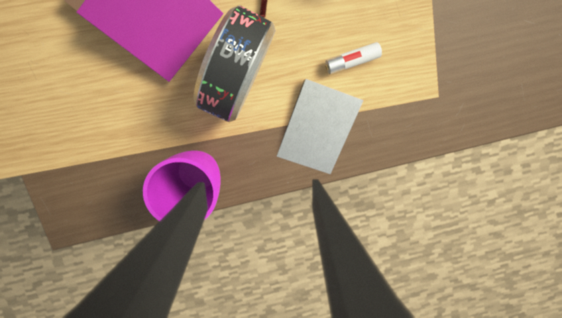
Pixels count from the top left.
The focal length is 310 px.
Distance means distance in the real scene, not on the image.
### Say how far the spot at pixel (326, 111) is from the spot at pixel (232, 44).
12 cm

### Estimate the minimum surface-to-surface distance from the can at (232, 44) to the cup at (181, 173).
3 cm

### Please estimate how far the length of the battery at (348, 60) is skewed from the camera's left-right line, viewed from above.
18°

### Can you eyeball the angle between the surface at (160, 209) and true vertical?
1°

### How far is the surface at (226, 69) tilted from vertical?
80°

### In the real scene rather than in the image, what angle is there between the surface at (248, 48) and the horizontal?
17°

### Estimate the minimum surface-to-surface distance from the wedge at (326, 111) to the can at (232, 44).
4 cm

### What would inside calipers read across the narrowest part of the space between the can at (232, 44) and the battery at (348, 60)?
5 cm

